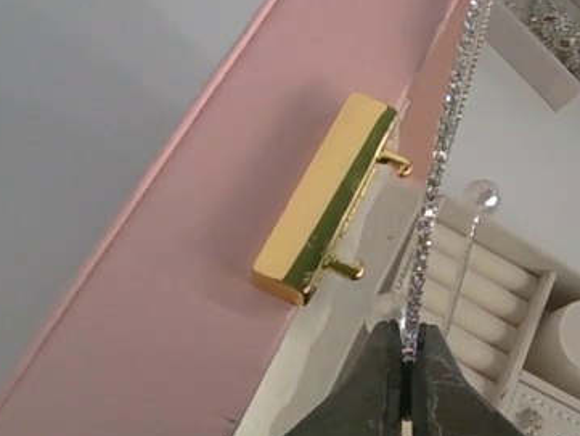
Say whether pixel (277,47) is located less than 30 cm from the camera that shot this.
Yes.
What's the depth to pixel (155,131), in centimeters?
36.0
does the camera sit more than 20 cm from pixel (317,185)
No.
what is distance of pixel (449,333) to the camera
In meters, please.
0.284
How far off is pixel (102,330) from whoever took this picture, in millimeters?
107
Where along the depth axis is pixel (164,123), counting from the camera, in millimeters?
362
